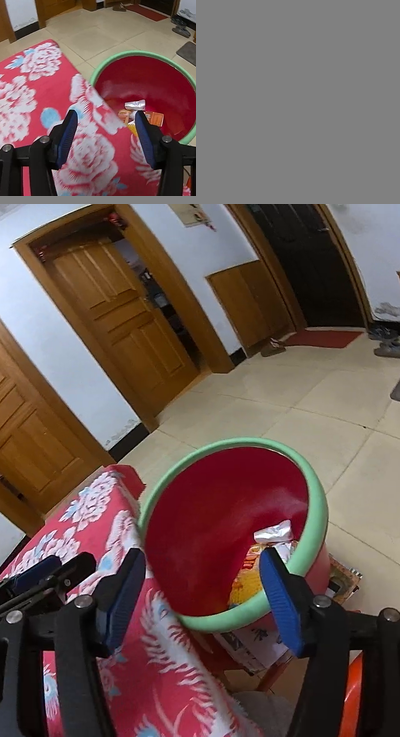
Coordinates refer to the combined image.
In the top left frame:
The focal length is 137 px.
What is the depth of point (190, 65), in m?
1.175
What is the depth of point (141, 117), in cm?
10.5
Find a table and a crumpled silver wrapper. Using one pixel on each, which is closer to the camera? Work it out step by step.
Table: at (20, 100), depth ≈ 21.7 cm
Crumpled silver wrapper: at (135, 105), depth ≈ 46.0 cm
Comparison: 21.7 < 46.0
Answer: table
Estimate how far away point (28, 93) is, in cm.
22.9
